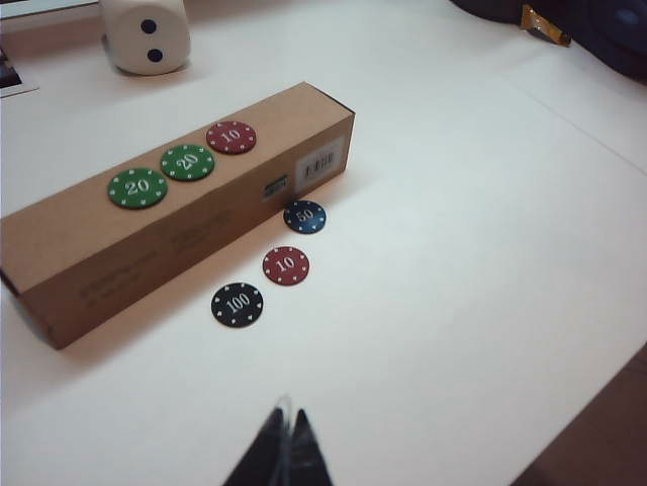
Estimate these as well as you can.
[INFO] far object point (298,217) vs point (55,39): Point (55,39).
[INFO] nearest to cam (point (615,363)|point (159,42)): Point (615,363).
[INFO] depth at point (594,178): 502 mm.
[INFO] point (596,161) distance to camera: 521 mm.
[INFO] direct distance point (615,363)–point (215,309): 311 mm.
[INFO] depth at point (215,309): 343 mm.
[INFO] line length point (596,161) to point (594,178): 32 mm.
